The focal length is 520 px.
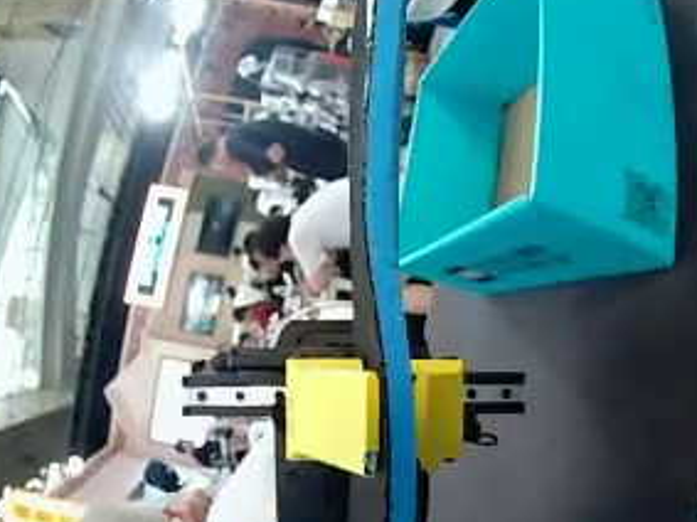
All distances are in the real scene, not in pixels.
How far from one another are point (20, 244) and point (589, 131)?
673.2cm

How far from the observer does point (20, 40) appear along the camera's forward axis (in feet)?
15.76

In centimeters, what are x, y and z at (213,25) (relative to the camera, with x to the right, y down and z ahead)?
(-154.9, -296.6, 576.1)

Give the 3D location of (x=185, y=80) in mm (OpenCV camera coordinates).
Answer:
(-1964, -2387, 6103)

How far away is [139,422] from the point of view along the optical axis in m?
6.72

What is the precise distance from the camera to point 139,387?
674.1cm

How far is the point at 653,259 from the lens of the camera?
1.184 ft

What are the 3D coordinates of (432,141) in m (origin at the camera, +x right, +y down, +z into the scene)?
(0.117, -0.173, 0.719)

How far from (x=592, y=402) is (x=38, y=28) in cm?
656.6

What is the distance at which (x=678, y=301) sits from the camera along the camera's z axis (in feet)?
1.12

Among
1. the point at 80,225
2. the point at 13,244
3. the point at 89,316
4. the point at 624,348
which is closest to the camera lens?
the point at 624,348

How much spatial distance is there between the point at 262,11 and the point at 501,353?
6.02m

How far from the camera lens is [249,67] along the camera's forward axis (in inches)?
176.87

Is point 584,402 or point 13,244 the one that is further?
point 13,244

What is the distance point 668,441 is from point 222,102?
6505 mm

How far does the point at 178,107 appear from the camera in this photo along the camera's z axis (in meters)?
6.28

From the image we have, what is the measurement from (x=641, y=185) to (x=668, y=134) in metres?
0.07

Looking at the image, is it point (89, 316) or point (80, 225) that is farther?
point (89, 316)

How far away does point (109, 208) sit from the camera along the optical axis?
666.1 cm

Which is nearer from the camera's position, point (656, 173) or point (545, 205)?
point (545, 205)

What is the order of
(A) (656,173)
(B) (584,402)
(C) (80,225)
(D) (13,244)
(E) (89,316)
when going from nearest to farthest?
(A) (656,173)
(B) (584,402)
(D) (13,244)
(C) (80,225)
(E) (89,316)

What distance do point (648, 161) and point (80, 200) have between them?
678.2 centimetres

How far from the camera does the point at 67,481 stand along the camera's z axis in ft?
18.33
